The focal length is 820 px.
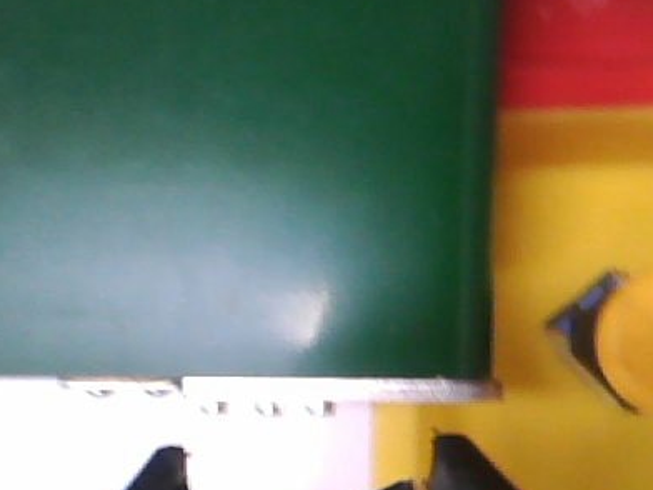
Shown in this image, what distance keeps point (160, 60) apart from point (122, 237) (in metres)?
0.048

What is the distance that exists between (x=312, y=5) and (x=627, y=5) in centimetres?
11.7

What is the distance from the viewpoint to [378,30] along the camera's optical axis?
0.219 metres

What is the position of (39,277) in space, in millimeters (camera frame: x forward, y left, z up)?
(217, 76, -9)

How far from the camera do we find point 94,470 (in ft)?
0.916

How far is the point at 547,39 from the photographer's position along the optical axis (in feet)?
0.910

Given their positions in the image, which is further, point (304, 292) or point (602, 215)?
point (602, 215)

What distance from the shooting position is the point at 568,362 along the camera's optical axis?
26.1cm

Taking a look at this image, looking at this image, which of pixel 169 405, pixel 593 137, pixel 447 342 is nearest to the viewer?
pixel 447 342

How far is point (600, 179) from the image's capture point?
0.900ft

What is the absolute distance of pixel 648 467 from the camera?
0.863 ft

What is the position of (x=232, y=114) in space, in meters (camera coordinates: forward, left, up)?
(0.218, 0.025, 0.035)

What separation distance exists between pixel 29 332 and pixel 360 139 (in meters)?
0.101

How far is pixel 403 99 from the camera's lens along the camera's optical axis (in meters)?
0.216

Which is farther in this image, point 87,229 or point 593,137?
point 593,137

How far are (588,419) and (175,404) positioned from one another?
138 millimetres

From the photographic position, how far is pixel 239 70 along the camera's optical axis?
0.220 meters

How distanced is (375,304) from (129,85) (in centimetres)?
8.8

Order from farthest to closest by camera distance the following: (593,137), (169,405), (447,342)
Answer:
(169,405) > (593,137) > (447,342)

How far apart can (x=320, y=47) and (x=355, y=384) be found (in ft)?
0.290

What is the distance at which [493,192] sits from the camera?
21.5 centimetres

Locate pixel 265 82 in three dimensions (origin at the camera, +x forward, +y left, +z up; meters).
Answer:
(0.219, 0.016, 0.043)

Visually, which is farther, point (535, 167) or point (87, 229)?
point (535, 167)
